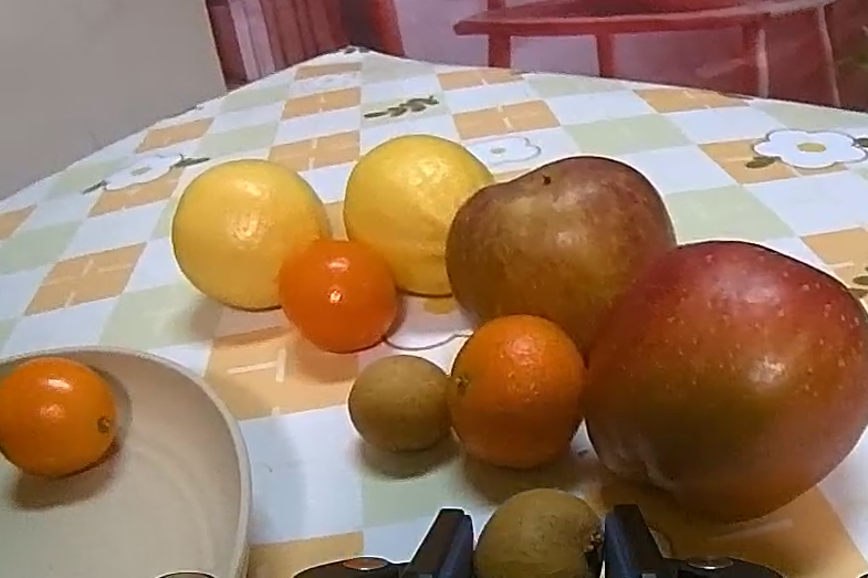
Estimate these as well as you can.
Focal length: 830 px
Is the big glossy red apple at (739, 365)'s width under 3.7 centimeters? No
Depth reading at the pale round plate at (20, 555), in cm? 19.1 centimeters
How far is the small brownish fruit at (535, 560) to the small orange fruit at (518, 370), in cm? 6.5 centimeters
